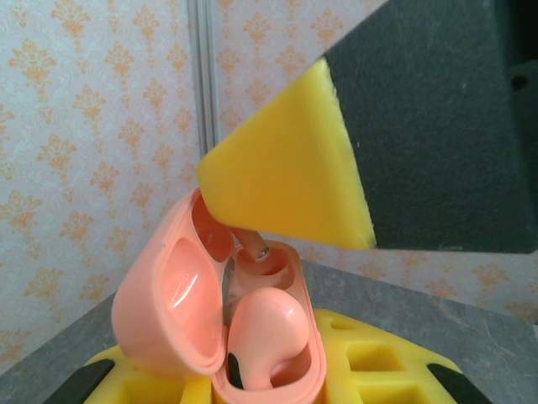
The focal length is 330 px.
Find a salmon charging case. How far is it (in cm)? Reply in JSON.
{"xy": [171, 332], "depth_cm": 4.8}
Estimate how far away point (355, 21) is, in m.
0.568
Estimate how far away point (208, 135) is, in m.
0.758
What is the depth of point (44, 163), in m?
0.472
